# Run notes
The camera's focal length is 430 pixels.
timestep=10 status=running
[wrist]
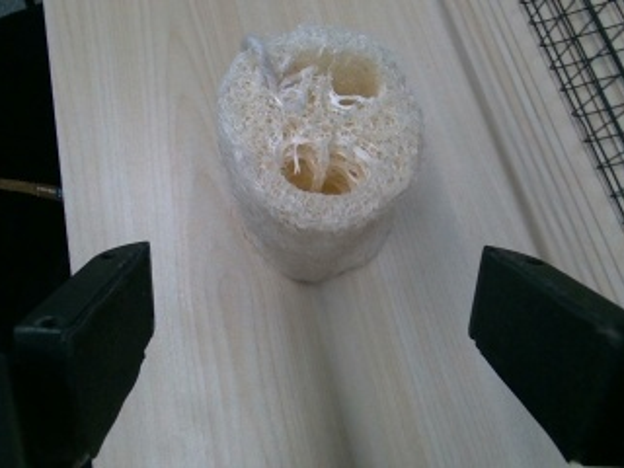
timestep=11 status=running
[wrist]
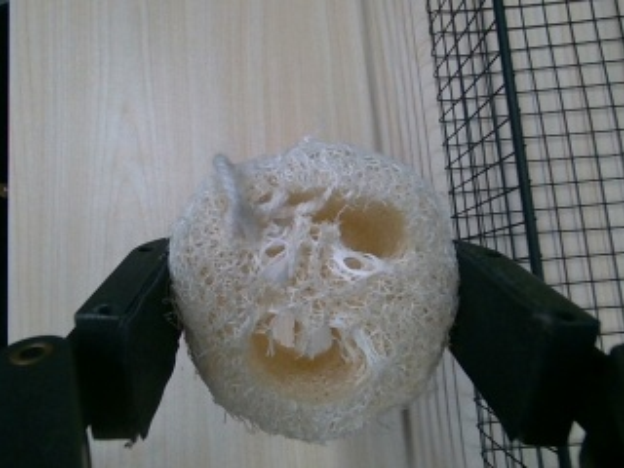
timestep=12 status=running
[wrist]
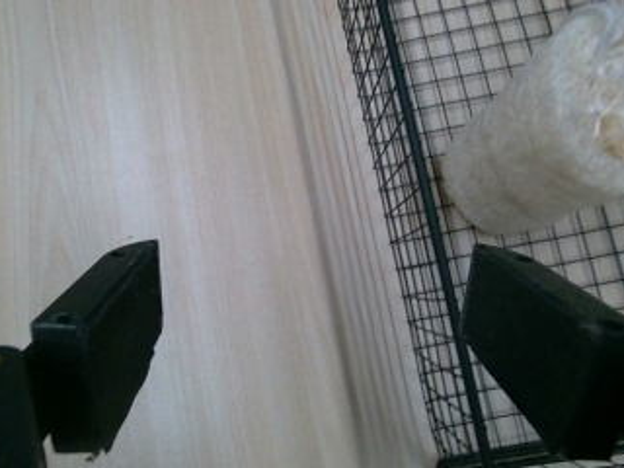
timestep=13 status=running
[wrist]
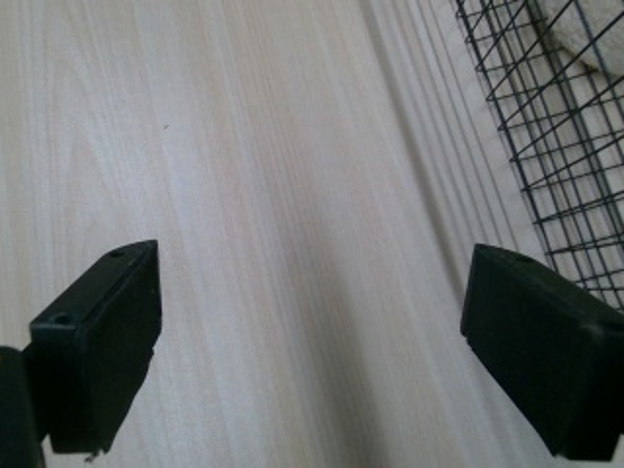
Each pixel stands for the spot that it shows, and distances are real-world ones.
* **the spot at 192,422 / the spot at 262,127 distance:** 124 mm
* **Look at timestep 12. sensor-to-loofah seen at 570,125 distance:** 141 mm
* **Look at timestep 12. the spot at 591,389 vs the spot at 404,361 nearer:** the spot at 591,389
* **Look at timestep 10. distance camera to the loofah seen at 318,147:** 118 mm
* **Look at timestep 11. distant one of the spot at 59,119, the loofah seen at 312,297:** the spot at 59,119
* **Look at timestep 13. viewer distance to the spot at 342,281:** 172 mm
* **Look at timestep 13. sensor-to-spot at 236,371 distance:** 166 mm
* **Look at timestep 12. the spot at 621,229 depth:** 226 mm
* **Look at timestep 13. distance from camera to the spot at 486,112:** 183 mm
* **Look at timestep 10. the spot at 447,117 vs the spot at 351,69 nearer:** the spot at 351,69
